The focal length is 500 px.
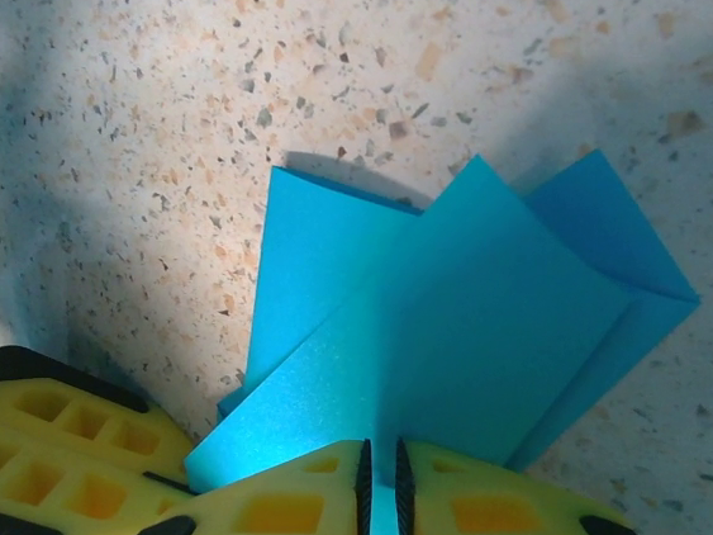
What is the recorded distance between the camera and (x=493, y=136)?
0.074 m

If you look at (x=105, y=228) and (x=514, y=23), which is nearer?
(x=514, y=23)

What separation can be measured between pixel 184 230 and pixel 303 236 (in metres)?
0.037

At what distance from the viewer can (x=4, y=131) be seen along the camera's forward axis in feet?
0.492

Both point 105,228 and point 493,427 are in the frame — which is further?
point 105,228

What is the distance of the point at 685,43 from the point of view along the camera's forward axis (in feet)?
0.195

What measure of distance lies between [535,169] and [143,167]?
0.296 ft

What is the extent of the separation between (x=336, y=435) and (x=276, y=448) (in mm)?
17

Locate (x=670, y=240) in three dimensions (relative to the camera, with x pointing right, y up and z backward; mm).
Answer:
(42, 4, -64)

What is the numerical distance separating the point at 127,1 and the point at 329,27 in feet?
0.180

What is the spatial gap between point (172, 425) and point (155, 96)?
0.271 feet

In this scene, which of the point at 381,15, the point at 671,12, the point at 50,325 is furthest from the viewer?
the point at 50,325

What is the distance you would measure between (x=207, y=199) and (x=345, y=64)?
44mm

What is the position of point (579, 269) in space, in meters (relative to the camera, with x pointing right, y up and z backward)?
(0.031, 0.000, -0.067)

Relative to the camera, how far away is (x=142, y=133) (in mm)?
117

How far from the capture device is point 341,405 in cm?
9.5

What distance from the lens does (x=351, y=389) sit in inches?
3.67

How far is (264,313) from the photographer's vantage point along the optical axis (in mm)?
104

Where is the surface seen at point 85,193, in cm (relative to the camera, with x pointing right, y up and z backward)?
(-7.2, 2.0, -13.4)

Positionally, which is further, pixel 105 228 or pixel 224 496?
pixel 105 228

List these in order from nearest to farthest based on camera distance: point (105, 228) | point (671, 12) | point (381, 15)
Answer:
point (671, 12) < point (381, 15) < point (105, 228)

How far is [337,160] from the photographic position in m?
0.090

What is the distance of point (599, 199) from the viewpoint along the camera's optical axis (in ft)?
0.216
